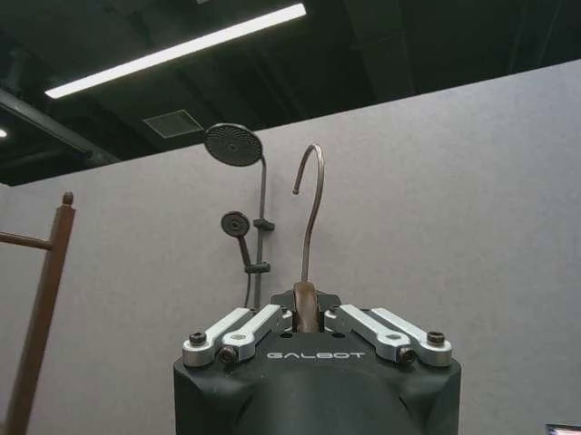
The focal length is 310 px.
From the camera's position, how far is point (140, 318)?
3.865 feet

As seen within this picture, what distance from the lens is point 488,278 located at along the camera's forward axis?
2.832 ft

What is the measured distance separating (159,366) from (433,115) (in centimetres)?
129.8

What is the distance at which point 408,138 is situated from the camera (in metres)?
1.082

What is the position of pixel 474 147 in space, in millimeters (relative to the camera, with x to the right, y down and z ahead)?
(586, -186, 997)

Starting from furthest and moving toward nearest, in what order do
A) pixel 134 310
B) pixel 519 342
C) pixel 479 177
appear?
pixel 134 310 → pixel 479 177 → pixel 519 342

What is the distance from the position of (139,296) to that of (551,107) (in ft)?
5.107

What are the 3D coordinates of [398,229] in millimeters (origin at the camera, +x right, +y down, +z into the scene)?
(338, 76, 988)

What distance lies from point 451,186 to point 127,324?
1.252 m

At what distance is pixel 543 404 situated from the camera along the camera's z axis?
738 mm

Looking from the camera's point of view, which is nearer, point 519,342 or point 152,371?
point 519,342

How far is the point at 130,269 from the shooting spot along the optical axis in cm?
123.9

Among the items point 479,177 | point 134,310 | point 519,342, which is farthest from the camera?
point 134,310

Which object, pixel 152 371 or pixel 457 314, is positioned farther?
pixel 152 371

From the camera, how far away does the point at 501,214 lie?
2.977 feet

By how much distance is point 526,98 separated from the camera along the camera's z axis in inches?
39.31

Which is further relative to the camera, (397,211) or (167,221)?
(167,221)

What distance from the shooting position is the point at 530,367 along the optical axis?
767 mm

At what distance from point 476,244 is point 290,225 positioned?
0.577 metres

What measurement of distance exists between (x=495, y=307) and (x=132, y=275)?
1238 millimetres

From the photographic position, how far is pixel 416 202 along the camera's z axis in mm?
998

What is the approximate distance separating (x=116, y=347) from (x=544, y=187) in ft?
5.009

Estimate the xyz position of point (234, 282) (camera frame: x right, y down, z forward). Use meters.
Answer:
(-0.194, 0.269, 1.098)
